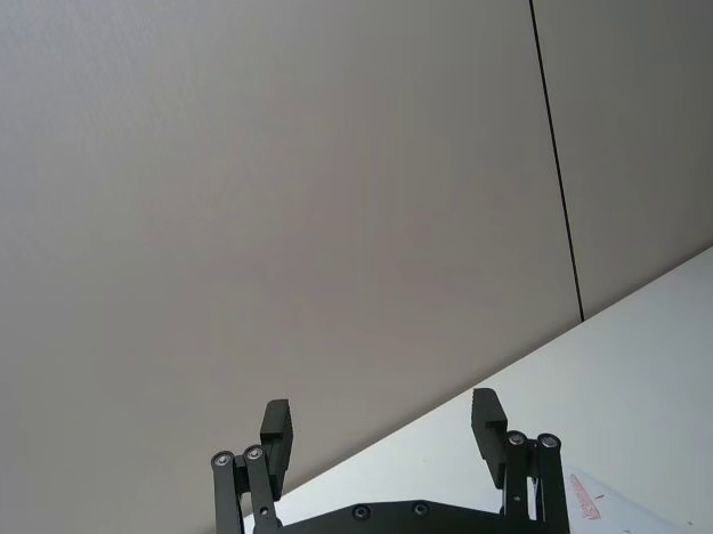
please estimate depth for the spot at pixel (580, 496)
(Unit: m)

0.318

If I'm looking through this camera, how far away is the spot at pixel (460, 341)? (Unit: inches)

18.3

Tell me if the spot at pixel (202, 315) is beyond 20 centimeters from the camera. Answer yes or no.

Yes

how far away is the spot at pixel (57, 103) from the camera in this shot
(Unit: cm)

30.2

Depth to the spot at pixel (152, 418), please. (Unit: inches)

14.3

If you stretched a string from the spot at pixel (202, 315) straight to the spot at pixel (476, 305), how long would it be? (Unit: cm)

26.8

